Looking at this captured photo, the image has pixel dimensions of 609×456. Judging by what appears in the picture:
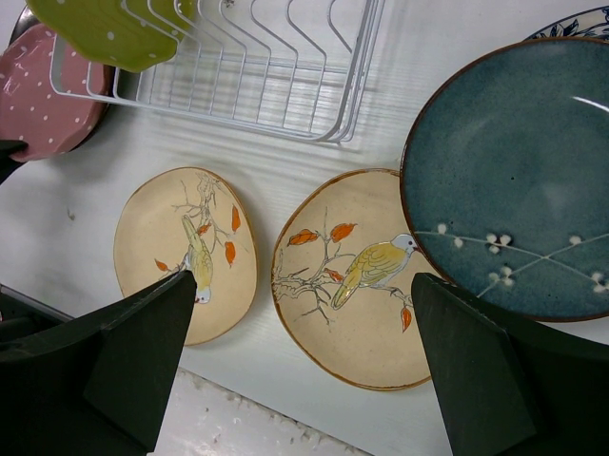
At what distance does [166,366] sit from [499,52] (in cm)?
31.2

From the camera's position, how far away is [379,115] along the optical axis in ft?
1.186

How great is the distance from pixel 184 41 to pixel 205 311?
32.1 centimetres

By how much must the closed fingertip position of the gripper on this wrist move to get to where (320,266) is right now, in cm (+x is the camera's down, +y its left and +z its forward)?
(1.9, -1.9, 22.7)

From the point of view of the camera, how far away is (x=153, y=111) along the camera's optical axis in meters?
0.465

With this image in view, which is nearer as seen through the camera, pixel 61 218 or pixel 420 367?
pixel 420 367

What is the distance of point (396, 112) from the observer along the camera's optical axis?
355 millimetres

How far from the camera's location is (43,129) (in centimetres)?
47.8

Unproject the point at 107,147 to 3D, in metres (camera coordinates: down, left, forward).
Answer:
(-0.105, 0.259, 0.496)

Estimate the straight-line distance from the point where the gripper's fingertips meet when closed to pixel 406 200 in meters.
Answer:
0.178

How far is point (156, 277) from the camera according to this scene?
45.5 cm

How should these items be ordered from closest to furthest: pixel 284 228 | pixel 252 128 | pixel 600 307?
pixel 600 307, pixel 284 228, pixel 252 128

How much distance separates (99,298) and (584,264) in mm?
542

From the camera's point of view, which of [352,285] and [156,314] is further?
[352,285]

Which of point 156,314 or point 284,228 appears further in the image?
point 284,228

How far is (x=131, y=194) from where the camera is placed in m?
0.481

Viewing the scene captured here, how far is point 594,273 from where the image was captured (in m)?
0.273

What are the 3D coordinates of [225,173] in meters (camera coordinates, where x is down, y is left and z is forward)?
(-0.060, 0.085, 0.427)

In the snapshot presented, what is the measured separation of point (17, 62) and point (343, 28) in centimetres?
46.7

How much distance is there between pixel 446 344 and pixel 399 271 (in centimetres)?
24.0

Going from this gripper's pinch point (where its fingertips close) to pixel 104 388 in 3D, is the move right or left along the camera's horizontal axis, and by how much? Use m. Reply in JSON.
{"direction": "left", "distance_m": 0.045}

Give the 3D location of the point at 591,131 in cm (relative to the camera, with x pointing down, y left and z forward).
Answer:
(-7.2, -22.0, 28.1)

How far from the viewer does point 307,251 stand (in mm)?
378

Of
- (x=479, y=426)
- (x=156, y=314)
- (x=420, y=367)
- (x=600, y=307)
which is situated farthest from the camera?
(x=420, y=367)

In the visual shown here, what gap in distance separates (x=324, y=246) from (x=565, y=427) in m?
0.312

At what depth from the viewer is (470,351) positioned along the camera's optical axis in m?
0.096

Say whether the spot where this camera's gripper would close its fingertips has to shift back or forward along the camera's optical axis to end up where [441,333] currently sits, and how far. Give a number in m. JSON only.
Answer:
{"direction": "back", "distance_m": 0.033}
